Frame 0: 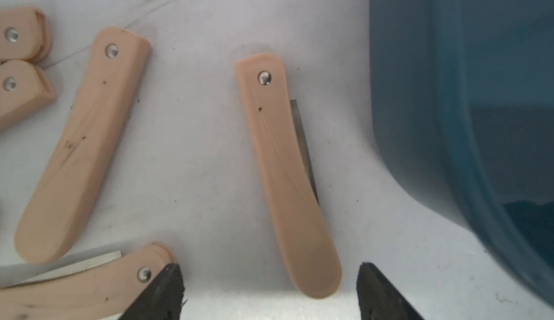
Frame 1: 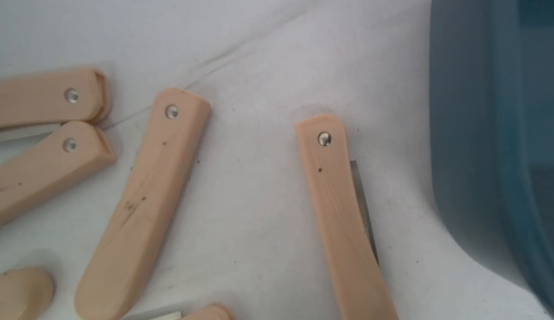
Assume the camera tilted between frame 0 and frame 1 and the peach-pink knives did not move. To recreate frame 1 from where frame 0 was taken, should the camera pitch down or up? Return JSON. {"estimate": "up"}
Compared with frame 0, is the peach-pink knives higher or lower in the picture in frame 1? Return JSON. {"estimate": "lower"}
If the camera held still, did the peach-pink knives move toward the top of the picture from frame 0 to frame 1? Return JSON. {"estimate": "no"}
